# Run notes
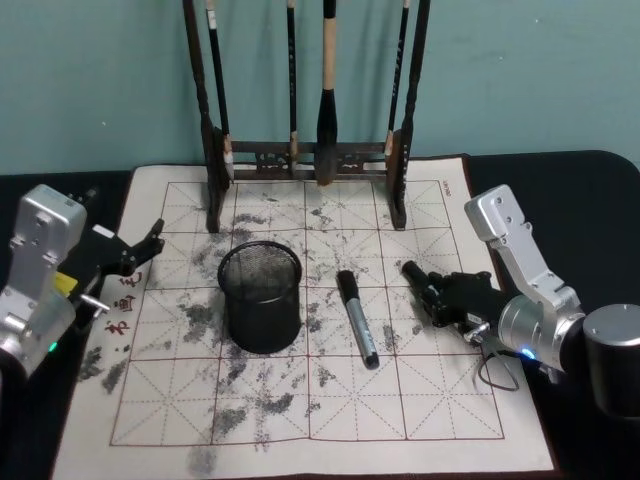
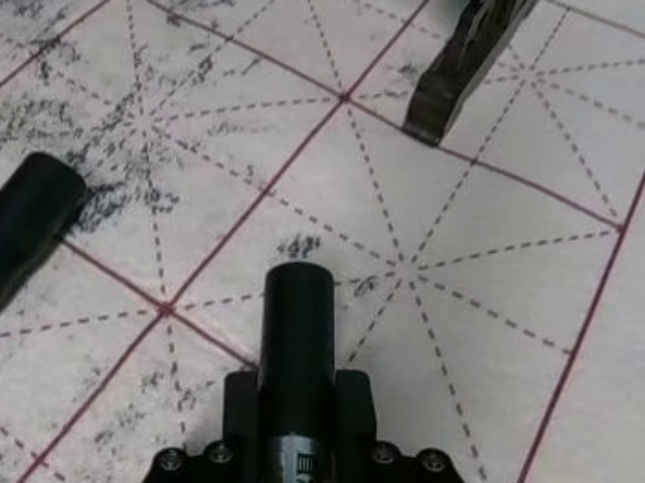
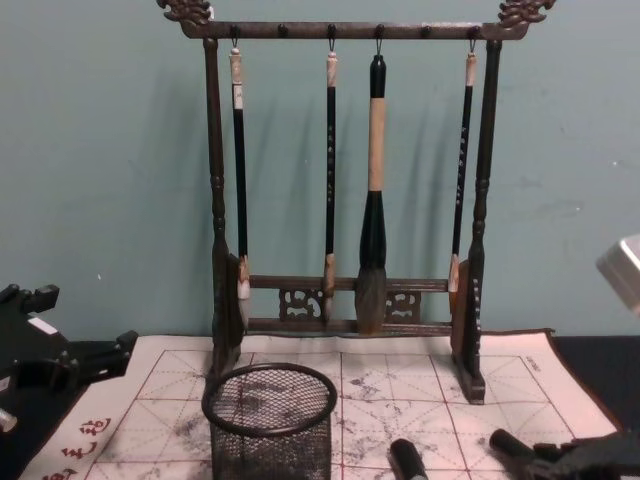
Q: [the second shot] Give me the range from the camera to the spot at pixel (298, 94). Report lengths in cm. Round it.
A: 25
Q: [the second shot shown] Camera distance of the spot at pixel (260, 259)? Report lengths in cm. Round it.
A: 21
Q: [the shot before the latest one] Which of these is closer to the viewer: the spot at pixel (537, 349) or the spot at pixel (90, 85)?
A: spot at pixel (537, 349)
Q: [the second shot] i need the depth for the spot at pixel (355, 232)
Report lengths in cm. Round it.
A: 22
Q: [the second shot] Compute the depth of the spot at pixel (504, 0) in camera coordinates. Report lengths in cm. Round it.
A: 23
